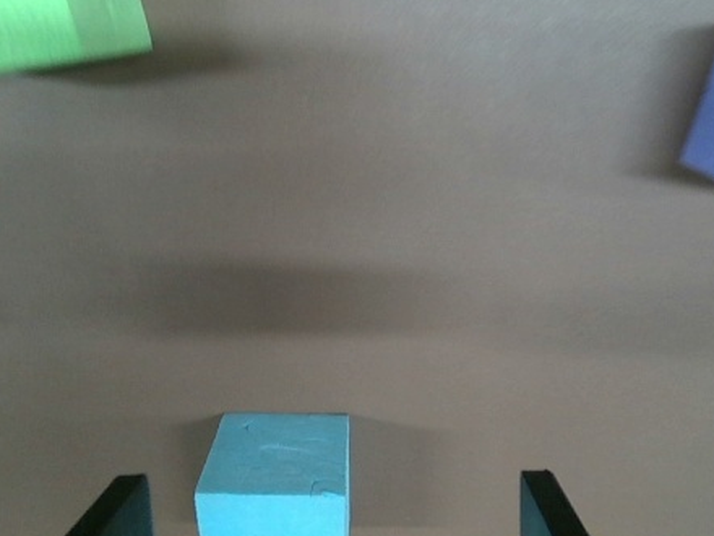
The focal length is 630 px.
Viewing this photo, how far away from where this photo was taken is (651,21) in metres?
0.239

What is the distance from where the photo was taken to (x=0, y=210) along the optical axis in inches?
10.90

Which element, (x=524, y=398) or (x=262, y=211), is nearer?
(x=262, y=211)

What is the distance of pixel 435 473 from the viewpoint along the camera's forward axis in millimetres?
318

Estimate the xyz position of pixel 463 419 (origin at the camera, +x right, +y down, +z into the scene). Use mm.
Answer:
(52, 74, 306)

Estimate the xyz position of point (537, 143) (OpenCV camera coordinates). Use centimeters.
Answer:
(7.5, -5.2, 25.8)

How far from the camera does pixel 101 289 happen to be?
288 mm

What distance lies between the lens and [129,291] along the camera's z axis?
288mm

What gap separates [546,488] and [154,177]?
0.203 meters

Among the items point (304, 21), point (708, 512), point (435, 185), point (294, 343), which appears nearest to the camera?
point (304, 21)

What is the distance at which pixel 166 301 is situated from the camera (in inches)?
11.40

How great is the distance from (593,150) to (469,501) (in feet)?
0.608

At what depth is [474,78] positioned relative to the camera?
25.0 cm

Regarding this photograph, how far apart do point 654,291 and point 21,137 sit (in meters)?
0.283

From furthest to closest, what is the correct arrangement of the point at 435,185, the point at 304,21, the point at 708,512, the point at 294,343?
the point at 708,512 > the point at 294,343 > the point at 435,185 > the point at 304,21

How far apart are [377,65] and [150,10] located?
92 mm

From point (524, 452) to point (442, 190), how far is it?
14.0 centimetres

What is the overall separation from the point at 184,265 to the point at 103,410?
8.9 cm

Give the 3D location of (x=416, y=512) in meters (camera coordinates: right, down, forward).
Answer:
(0.031, 0.126, 0.327)

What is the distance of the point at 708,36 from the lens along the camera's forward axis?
0.788 ft

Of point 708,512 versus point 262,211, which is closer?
point 262,211

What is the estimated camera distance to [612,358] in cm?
29.1
